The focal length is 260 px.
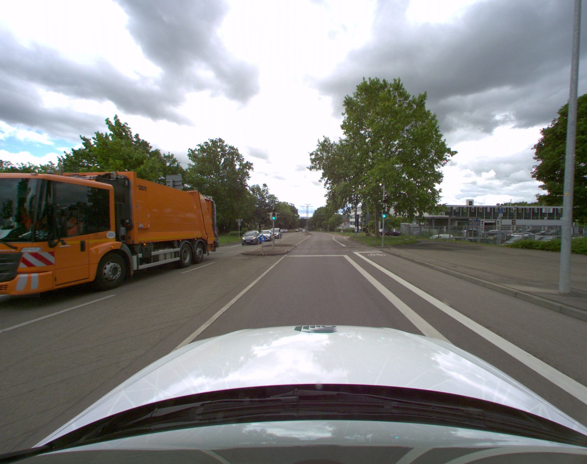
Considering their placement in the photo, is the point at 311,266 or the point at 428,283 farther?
the point at 311,266

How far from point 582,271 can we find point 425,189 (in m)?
17.2

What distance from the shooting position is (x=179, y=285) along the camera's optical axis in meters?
7.59

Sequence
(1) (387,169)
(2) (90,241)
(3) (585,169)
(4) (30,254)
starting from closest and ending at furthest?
(4) (30,254)
(2) (90,241)
(3) (585,169)
(1) (387,169)

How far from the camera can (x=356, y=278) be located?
25.1 ft

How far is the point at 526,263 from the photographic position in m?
9.31

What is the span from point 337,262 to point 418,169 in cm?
2009

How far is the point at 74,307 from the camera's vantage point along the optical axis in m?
5.54

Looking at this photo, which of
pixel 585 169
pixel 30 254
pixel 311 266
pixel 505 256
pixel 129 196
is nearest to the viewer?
pixel 30 254

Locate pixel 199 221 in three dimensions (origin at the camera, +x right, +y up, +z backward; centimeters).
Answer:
(-443, 53, -1259)

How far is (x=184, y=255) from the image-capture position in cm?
1107

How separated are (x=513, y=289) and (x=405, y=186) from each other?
20033 millimetres

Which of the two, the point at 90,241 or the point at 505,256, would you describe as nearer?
the point at 90,241

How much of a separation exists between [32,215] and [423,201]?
2622 cm

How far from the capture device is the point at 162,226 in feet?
31.8

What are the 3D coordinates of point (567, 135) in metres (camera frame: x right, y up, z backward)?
(5.64, 1.95, -4.83)

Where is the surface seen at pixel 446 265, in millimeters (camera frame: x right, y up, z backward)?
(5532, -1193, -8844)

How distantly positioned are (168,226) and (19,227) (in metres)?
3.78

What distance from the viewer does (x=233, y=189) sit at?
43.1 metres

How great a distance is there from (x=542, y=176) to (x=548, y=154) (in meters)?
3.40

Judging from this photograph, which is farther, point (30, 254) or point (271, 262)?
point (271, 262)

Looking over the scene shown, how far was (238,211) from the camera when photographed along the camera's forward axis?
42.0 m

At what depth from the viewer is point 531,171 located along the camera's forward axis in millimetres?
16773
